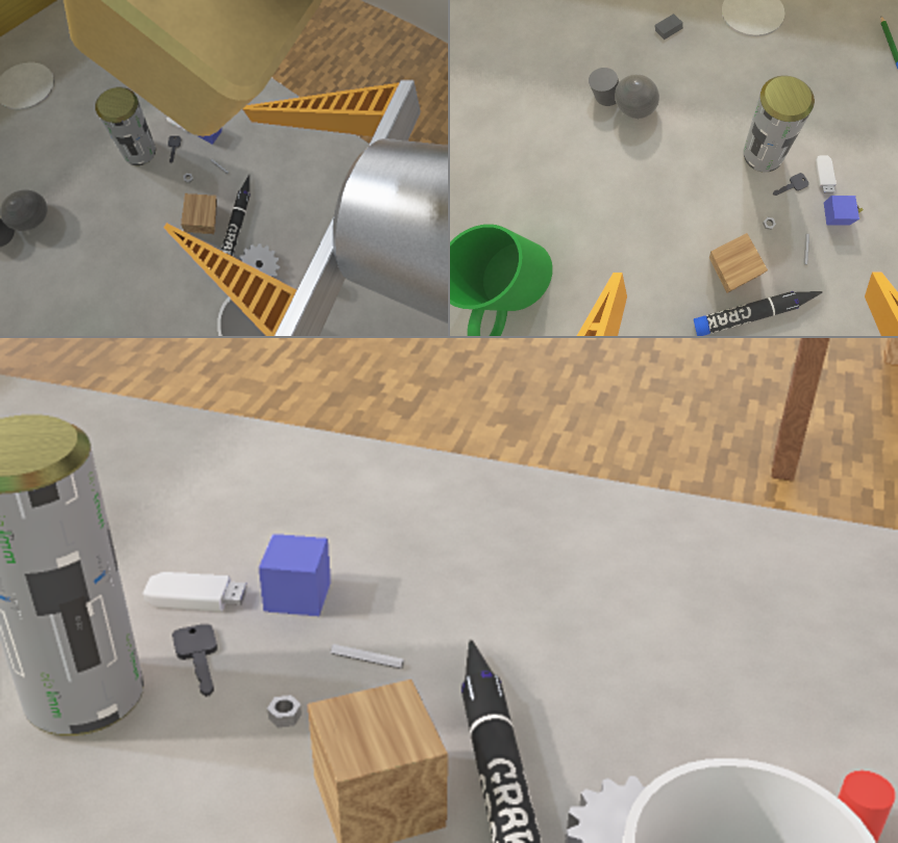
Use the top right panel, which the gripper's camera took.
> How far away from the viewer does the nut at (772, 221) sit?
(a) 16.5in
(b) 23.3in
a
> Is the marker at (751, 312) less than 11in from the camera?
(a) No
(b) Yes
a
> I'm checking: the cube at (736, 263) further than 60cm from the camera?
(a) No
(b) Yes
a
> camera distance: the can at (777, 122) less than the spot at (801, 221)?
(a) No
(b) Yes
b
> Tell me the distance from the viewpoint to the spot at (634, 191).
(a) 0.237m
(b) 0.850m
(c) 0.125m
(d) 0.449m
d
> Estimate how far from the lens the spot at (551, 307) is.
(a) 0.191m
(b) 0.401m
b
